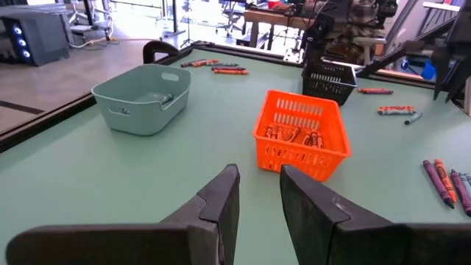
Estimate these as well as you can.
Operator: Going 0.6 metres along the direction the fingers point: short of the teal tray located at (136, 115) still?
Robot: no
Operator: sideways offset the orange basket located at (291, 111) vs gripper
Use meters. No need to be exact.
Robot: 0.08 metres right
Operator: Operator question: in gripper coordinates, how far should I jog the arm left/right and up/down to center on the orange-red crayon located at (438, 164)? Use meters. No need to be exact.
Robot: 0.30 metres right, 0.11 metres down
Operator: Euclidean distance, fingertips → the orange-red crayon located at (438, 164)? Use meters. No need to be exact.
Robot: 0.40 metres
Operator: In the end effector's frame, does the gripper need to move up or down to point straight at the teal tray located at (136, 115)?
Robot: down
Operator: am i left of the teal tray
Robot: no
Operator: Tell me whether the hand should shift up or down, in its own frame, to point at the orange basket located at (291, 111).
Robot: down
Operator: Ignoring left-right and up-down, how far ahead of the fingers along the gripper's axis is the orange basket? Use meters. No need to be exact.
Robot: 0.32 metres
